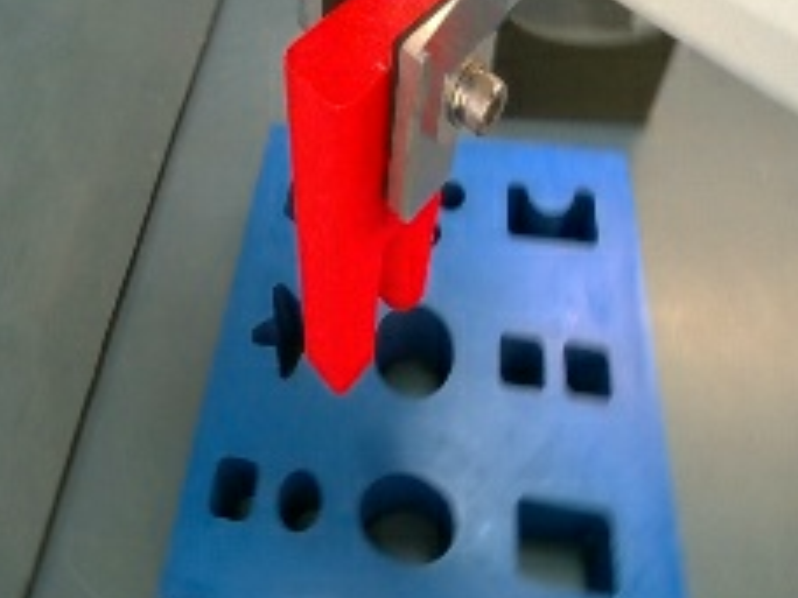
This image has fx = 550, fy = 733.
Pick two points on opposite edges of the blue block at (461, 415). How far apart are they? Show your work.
Physical span ≈ 22.7 cm
Edges: (205, 405), (659, 424)
Apparent span = √((659 − 205)² + (424 − 405)²) = 454 px
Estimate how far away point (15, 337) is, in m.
0.320
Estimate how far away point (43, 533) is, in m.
0.309
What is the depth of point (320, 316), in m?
0.166
